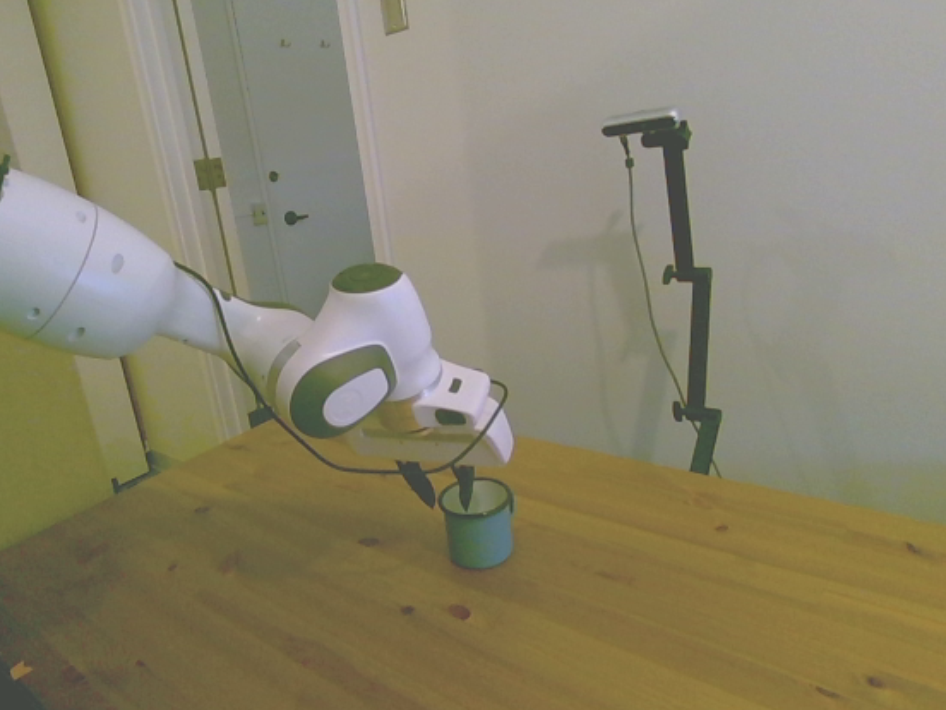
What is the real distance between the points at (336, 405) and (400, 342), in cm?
8.8
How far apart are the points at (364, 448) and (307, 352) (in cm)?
22.1
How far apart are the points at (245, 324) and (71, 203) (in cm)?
24.5
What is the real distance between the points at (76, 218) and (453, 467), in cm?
48.8
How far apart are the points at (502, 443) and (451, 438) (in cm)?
5.8
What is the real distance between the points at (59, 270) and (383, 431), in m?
0.419
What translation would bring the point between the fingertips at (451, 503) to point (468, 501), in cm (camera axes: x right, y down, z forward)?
2.0, -1.0, -2.8
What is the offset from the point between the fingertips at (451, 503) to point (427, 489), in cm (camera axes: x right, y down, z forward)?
-3.0, -2.1, -1.6
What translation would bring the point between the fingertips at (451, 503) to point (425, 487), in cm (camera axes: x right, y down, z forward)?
-3.2, -2.4, -2.1
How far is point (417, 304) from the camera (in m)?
0.673
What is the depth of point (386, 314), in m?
0.647
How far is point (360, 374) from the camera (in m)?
0.629
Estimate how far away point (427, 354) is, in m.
0.699
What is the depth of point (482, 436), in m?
0.729
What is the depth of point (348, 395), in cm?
63.1
